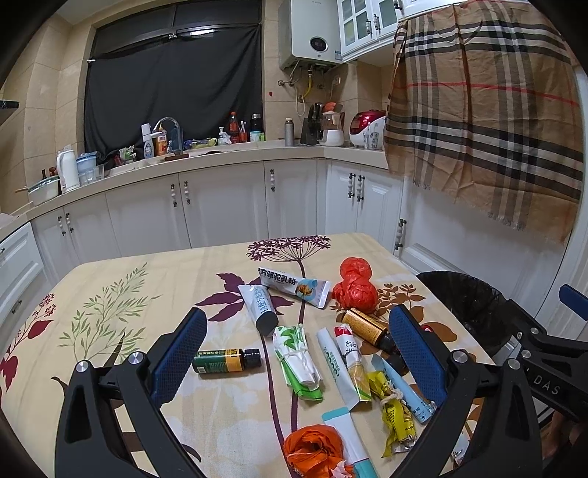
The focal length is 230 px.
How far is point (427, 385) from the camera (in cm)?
6.4
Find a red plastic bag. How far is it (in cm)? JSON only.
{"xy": [355, 291], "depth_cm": 25.6}
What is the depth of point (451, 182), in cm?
46.0
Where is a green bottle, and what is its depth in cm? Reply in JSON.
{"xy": [226, 361], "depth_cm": 19.1}
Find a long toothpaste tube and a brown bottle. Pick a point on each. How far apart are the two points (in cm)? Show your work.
Long toothpaste tube: at (294, 287), depth: about 29.7 cm
Brown bottle: at (368, 325), depth: about 22.8 cm
Gap across the image: about 8.7 cm
Depth gap = 29.7 - 22.8 = 6.9 cm
Distance = sqrt(gap across the image^2 + depth gap^2) = sqrt(8.7^2 + 6.9^2) = 11.1 cm
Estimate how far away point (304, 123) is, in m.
1.44
